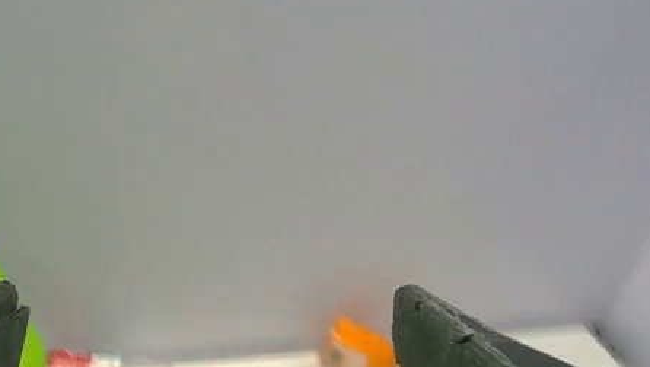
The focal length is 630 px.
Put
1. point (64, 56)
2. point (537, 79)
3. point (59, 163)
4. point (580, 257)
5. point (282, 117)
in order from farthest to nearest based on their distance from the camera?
1. point (580, 257)
2. point (537, 79)
3. point (282, 117)
4. point (59, 163)
5. point (64, 56)

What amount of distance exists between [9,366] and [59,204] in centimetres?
55.7

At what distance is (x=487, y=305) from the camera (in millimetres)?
947

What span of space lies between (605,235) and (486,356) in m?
0.921

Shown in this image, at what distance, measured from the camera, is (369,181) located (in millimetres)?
762

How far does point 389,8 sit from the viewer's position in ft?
2.146

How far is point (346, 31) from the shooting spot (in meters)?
0.652

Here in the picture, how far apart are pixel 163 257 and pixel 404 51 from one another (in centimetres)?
35.1

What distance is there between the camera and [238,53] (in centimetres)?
62.5

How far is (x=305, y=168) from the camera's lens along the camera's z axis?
722 millimetres

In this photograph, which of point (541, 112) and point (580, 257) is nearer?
point (541, 112)

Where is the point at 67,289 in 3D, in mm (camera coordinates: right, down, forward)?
(-303, 124, 702)

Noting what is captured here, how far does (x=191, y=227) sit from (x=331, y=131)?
19.2cm

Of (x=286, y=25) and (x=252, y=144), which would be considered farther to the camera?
(x=252, y=144)

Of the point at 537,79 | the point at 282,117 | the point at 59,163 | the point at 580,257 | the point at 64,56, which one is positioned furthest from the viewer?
the point at 580,257

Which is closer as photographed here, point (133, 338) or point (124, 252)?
point (124, 252)

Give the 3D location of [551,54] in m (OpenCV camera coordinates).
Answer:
(0.245, -0.141, 0.751)

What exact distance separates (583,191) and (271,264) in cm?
42.2

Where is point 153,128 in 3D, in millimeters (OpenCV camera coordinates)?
(-177, -56, 635)

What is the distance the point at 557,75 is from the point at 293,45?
1.046 feet

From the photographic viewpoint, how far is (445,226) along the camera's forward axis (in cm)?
83.9

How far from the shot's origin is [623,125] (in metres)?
0.844

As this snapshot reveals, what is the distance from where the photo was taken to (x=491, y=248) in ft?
2.914
